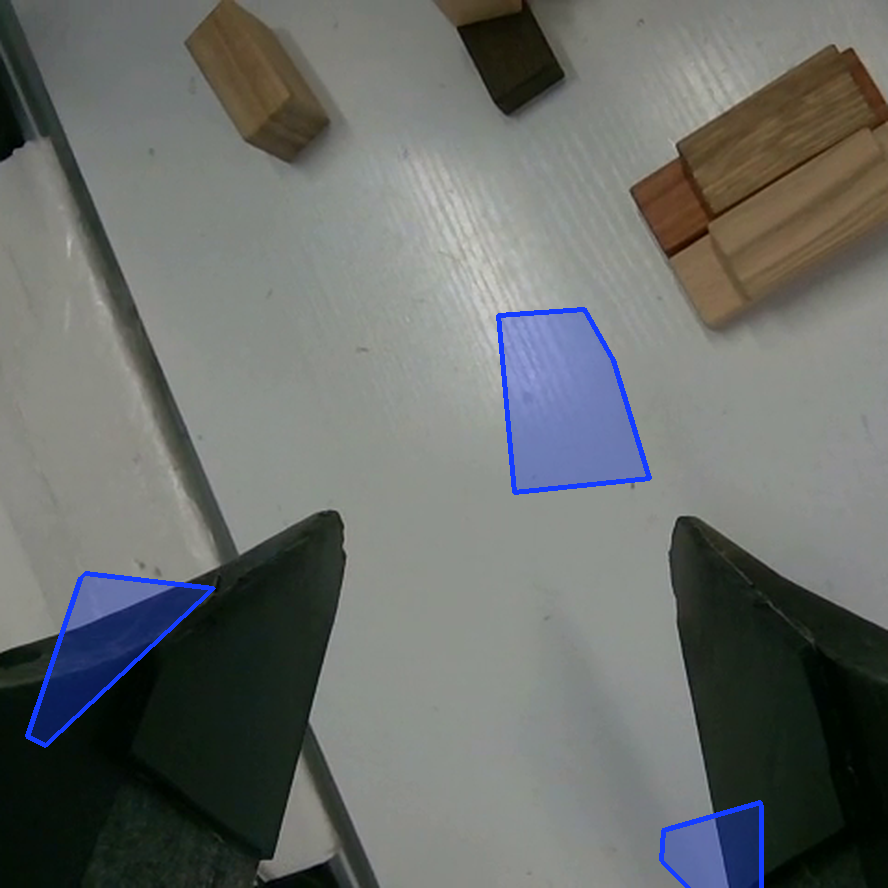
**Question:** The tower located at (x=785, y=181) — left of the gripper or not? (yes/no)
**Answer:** No.

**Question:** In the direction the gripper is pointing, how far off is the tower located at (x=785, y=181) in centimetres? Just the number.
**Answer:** 14.3

